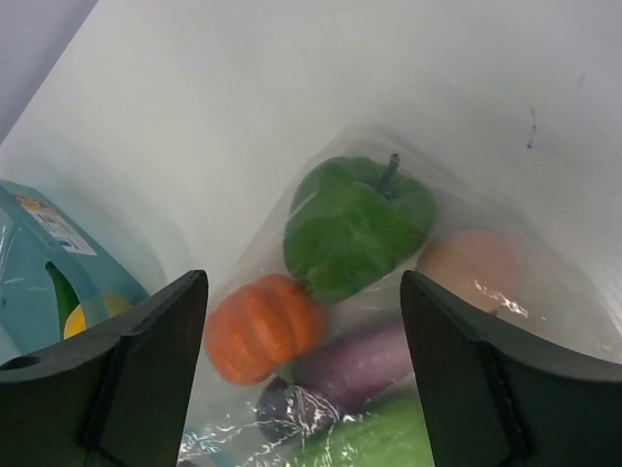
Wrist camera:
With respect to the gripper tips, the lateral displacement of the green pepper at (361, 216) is 3.0 cm to the right.
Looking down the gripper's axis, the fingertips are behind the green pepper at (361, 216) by 6.8 cm.
